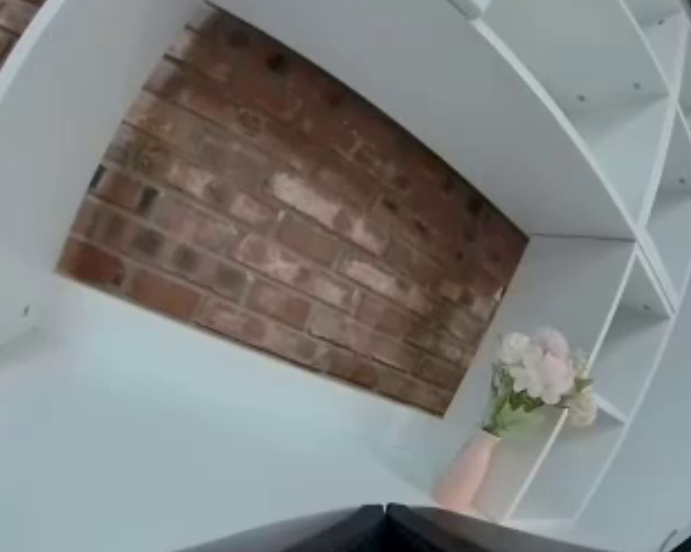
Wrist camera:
- Given pixel (196, 272) and pixel (243, 485), return the one farther from the camera.
- Pixel (196, 272)
- Which one's nearer, the brick wall at (261, 205) or pixel (77, 167)?
- Pixel (77, 167)
- How far does pixel (243, 485) sit from the brick wall at (261, 205) in cm?
- 41.3 centimeters
- Find the distance between pixel (627, 526) and the camera. (Unit: cm)
- 56.0 centimeters
